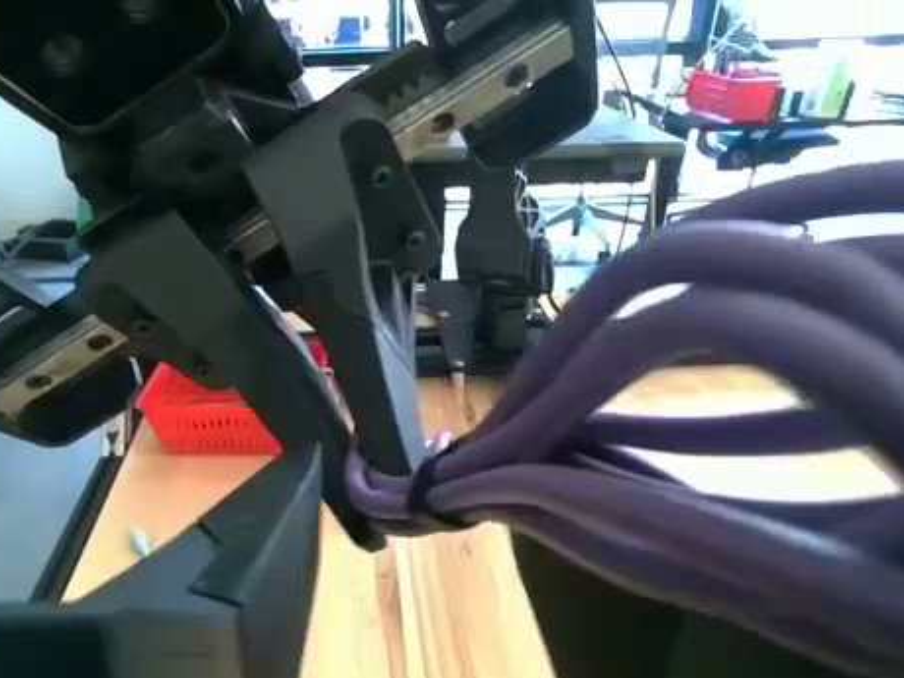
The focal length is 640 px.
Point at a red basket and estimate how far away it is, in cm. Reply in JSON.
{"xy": [728, 97], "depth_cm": 204.8}
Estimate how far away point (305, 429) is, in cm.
12.7
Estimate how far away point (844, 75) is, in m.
1.986
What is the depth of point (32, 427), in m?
0.172
